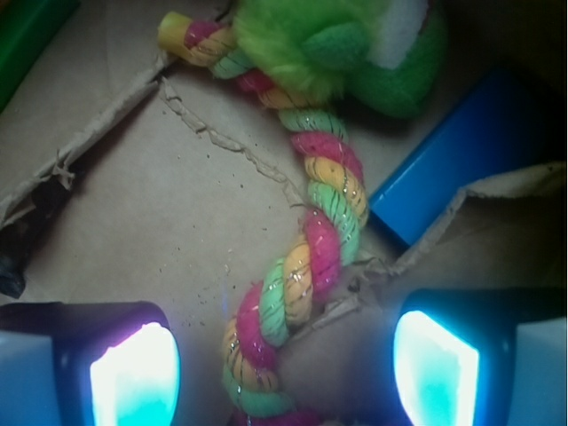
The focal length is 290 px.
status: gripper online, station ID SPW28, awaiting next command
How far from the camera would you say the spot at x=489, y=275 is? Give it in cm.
About 8.8 cm.

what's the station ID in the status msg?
SPW28

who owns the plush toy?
can't tell from the photo

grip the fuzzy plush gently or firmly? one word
Gently

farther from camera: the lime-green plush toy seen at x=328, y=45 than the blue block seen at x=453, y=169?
Nope.

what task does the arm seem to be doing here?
probably picking up the twisted rope

